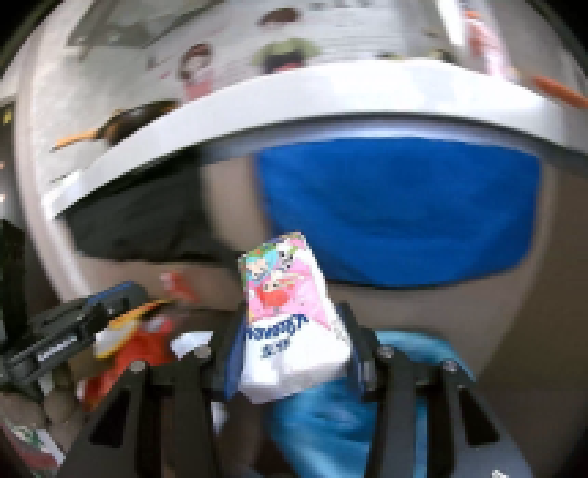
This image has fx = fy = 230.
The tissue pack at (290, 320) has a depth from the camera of 0.100 m.
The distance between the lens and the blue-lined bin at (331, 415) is 0.201 m.
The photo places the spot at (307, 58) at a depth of 0.574 m.
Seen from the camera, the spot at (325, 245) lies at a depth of 0.252 m.
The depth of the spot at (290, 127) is 0.221 m.
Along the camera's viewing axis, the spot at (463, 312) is 0.257 m out.
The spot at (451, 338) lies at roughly 0.283 m from the camera.
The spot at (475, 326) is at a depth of 0.261 m.
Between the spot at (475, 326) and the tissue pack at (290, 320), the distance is 0.350 m.
